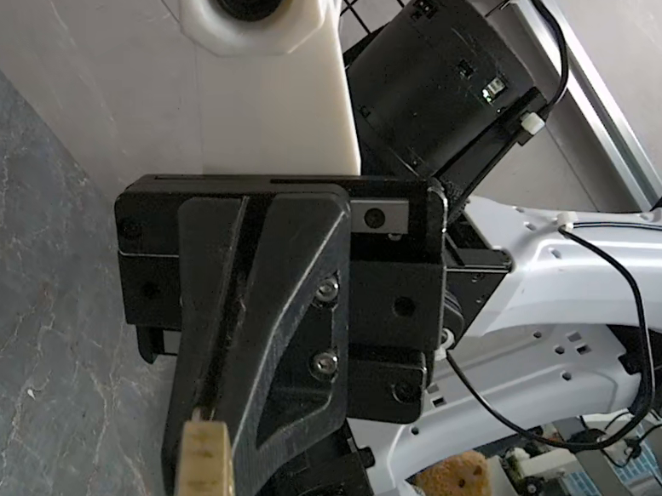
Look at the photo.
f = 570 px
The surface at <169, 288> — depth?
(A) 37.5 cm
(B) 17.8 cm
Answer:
(B) 17.8 cm
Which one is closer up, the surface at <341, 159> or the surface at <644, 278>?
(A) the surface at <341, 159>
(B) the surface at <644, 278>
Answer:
(A) the surface at <341, 159>
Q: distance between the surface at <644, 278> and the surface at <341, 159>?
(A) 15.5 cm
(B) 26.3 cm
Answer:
(B) 26.3 cm
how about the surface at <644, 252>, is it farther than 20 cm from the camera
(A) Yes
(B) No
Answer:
(A) Yes
